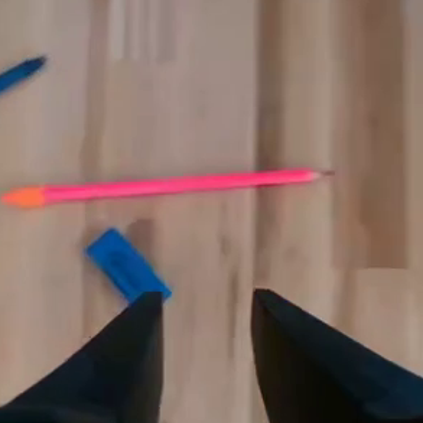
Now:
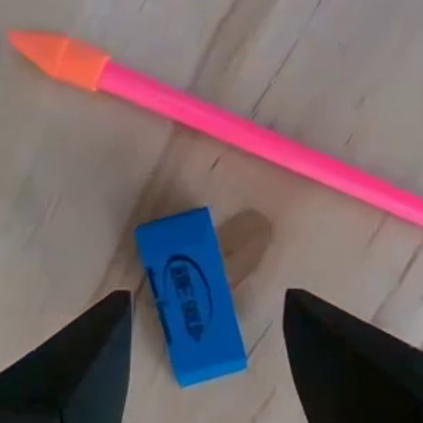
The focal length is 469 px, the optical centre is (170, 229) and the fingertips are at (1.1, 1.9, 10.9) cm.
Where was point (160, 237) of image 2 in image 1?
[95, 246]
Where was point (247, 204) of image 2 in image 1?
[134, 217]
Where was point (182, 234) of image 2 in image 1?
[109, 244]
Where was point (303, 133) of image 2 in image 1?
[145, 172]
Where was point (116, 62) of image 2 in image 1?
[48, 187]
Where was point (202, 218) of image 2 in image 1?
[116, 233]
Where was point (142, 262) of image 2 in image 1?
[96, 264]
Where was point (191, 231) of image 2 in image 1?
[113, 241]
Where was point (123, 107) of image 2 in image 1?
[59, 204]
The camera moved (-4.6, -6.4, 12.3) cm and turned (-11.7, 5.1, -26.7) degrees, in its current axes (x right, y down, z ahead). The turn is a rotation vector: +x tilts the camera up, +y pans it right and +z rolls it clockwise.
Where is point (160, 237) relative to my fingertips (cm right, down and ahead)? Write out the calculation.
Match in image 1: (95, 246)
Lens distortion: small
With the camera's turn undone = (95, 246) rotated by (11.7, -5.1, 26.7) degrees = (74, 105)
Disparity in y = 105 − 237 = -132 px
Pixels from centre = 105 − 229 = -124 px
Depth = (focal length × move down − pixels from centre × move ahead) / disparity = (469 × (-6.4) − (-124) × 12.3) / (-132) = (-3001.6 − (-1525.2)) / (-132) = -1476.4 / (-132) = 11.2 cm
Right of the camera = (x − centre x) × depth / focal length = (160 − 170) × 11.2 / 469 = -0.2 cm
Down from the camera = (y − centre y) × depth / focal length = (237 − 229) × 11.2 / 469 = 0.2 cm
From the fingertips = (right, down, depth) − fingertips = (-0.2, 0.2, 11.2) − (1.1, 1.9, 10.9) = (-1.3, -1.7, 0.3) cm
Would closing now pinch that exact spot? maybe
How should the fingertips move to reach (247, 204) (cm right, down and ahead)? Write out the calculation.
Match in image 1: (134, 217)
Lens distortion: small
With the camera's turn undone = (134, 217) rotated by (11.7, -5.1, 26.7) degrees = (124, 97)
Disparity in x = 124 − 247 = -123 px
Pixels from centre = 124 − 170 = -46 px
Depth = (focal length × move right − pixels from centre × move ahead) / disparity = (469 × (-4.6) − (-46) × 12.3) / (-123) = (-2157.4 − (-565.8)) / (-123) = -1591.6 / (-123) = 12.9 cm
Right of the camera = (x − centre x) × depth / focal length = (247 − 170) × 12.9 / 469 = 2.1 cm
Down from the camera = (y − centre y) × depth / focal length = (204 − 229) × 12.9 / 469 = -0.7 cm
From the fingertips = (right, down, depth) − fingertips = (2.1, -0.7, 12.9) − (1.1, 1.9, 10.9) = (1.0, -2.6, 2.0) cm
Would closing now pinch that exact spot? no
